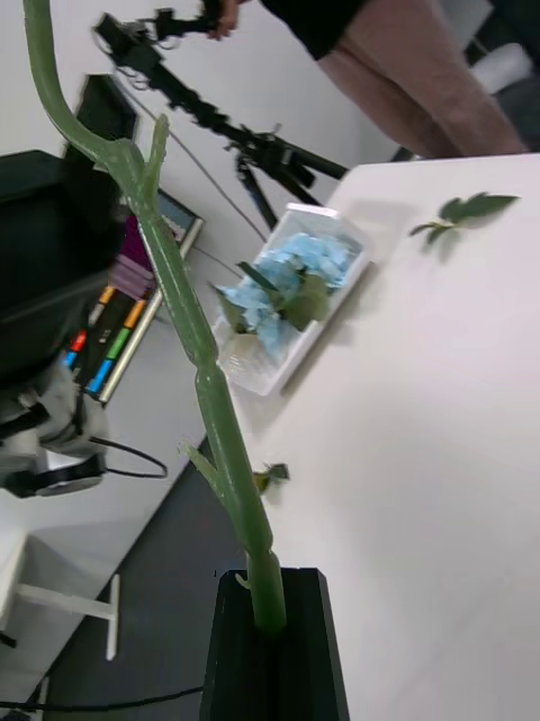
dist point x=389, y=219 to point x=461, y=474 (cm)? Format: JSON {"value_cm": 53.2}
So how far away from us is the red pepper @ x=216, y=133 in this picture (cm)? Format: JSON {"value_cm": null}
Point to any blue flowers. Format: JSON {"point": [286, 270]}
